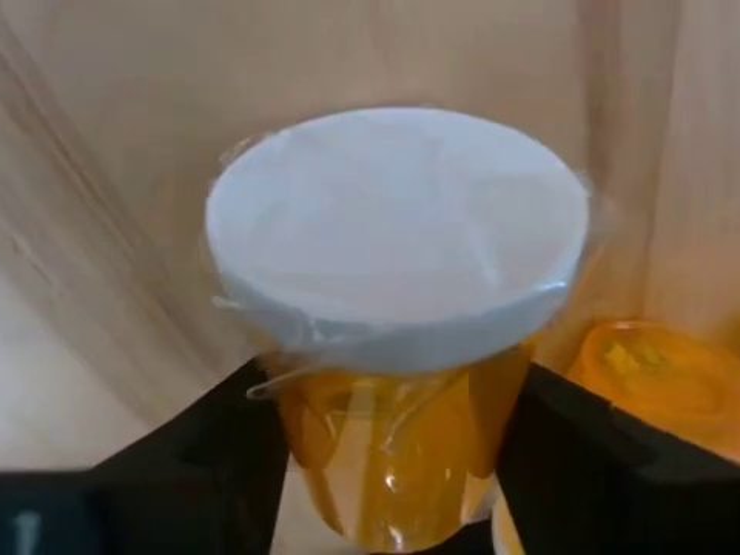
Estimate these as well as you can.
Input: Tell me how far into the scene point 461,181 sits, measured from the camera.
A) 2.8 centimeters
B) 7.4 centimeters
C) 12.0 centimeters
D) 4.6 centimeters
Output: B
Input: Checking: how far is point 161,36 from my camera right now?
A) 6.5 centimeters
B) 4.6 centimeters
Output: A
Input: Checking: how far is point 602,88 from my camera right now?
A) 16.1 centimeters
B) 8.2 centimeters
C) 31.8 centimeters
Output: B
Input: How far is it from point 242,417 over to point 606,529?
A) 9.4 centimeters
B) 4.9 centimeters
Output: B
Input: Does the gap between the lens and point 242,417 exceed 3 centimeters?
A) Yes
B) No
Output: A
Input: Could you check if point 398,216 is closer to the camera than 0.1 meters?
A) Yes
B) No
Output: A
